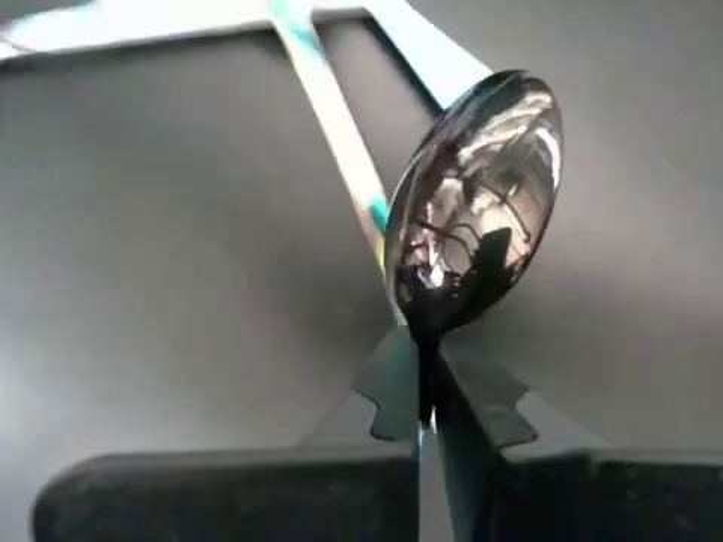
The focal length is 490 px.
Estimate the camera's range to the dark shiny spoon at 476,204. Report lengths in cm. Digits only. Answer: 9.2
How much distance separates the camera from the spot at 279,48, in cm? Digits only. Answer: 15.6
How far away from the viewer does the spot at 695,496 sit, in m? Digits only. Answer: 0.035
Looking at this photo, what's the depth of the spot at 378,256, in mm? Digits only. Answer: 155
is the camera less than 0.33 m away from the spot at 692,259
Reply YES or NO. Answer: YES.
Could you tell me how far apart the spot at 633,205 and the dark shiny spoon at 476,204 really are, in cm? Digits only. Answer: 7.5
